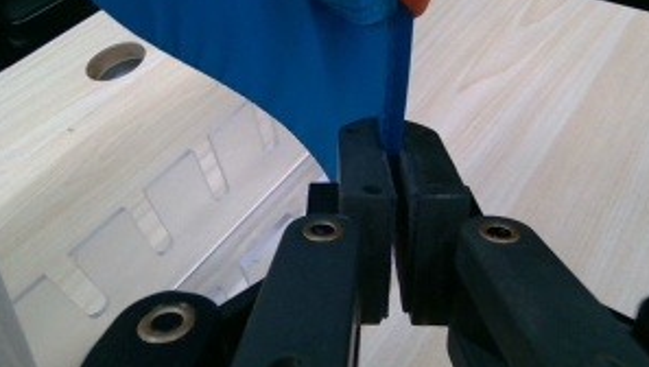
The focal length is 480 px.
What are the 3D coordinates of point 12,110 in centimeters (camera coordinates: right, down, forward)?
(-24.0, -5.7, 37.7)

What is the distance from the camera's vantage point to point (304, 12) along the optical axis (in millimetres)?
136

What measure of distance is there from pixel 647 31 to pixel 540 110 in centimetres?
11.8

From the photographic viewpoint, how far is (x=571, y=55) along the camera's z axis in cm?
31.9

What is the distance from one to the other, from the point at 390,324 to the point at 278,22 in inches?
5.87

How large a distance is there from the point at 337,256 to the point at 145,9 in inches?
5.68

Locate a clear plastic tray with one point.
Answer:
(162, 228)

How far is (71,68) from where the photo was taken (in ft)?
1.313

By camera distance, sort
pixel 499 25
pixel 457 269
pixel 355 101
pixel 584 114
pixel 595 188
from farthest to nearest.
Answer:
pixel 499 25, pixel 584 114, pixel 595 188, pixel 355 101, pixel 457 269

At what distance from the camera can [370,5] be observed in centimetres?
9.1

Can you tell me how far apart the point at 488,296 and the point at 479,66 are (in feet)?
0.957

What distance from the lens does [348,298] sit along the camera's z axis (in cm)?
6.3

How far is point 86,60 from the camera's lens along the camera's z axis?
40.4 centimetres

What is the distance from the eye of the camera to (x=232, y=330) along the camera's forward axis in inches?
2.74

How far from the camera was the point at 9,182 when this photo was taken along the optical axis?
328mm

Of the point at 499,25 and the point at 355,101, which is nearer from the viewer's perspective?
the point at 355,101

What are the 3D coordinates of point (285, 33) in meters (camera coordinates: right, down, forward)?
(-0.013, -0.049, 0.153)

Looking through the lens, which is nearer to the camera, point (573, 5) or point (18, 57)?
point (573, 5)
